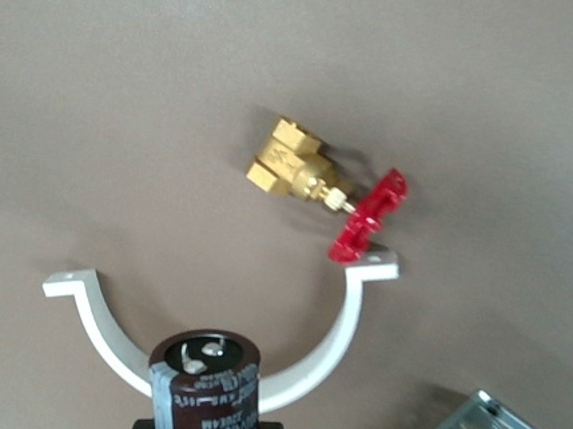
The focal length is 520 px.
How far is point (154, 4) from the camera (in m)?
0.259
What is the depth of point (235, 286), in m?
0.304
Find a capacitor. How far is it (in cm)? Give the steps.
Pixel: (205, 420)
Edge pixels: (155, 424), (258, 424)
Apparent size = 258 - 155 = 103 px
True size ≈ 2.8 cm
Depth = focal length × true size / apparent size = 520 × 2.8 / 103 = 14.1 cm
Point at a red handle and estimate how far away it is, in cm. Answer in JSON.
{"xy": [369, 218], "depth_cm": 23.2}
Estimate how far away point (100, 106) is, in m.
0.281
